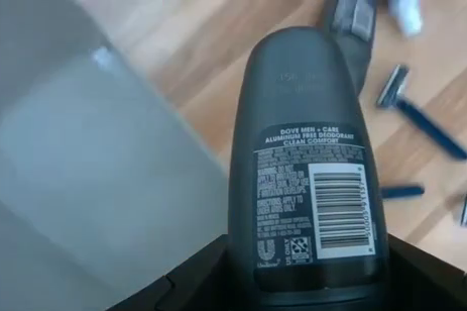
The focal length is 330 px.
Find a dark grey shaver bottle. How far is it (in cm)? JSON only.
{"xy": [308, 250], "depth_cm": 7.4}
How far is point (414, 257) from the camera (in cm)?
8.4
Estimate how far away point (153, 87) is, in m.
0.229
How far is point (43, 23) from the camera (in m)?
0.205
